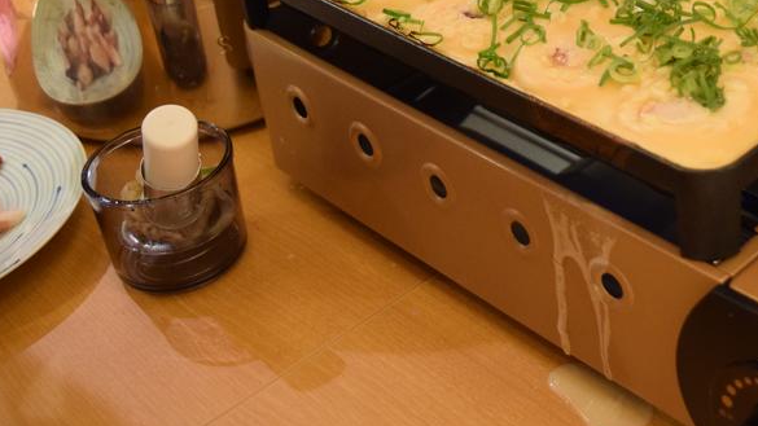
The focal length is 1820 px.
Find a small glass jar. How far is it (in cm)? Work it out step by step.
Position in the image: (167, 218)
Opposite edges: (83, 171), (240, 251)
Size in pixels = √((240 - 83)² + (251 - 171)²) = 176 px
Real size ≈ 7.8 cm
Depth = focal length · real size / size in pixels = 1820 · 7.8 / 176 = 80.7 cm
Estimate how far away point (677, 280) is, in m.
0.693
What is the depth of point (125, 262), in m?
0.808
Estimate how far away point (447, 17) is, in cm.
79.0
